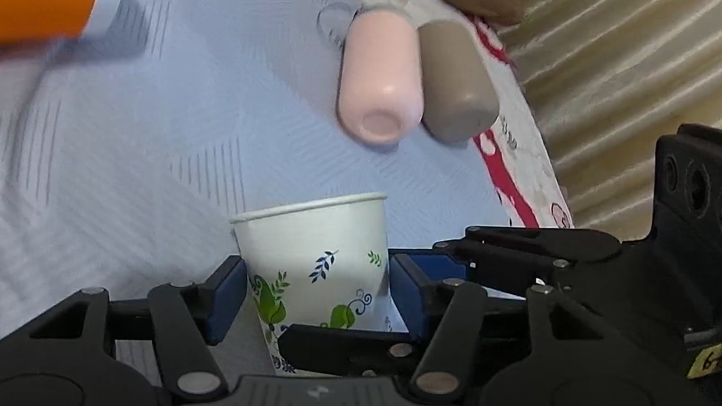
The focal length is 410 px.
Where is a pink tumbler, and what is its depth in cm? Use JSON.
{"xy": [381, 75], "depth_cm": 27.3}
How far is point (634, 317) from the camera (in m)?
0.109
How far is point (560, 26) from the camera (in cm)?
101.4
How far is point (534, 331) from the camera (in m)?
0.072
